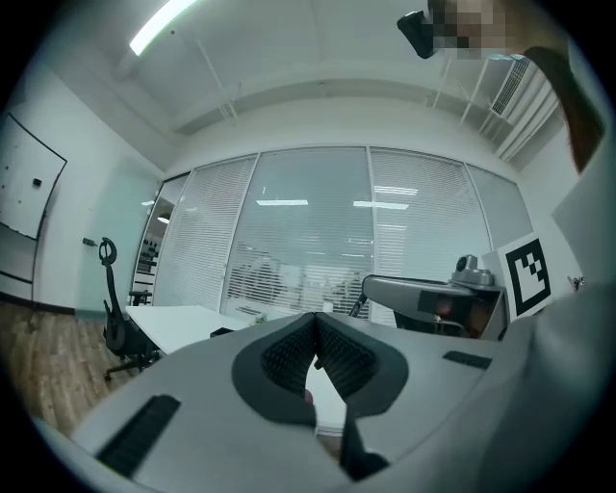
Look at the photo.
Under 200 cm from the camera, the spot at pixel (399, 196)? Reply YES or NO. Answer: YES
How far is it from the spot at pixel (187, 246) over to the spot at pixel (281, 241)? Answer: 1.038 m
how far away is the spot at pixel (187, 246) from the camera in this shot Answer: 1.209 m
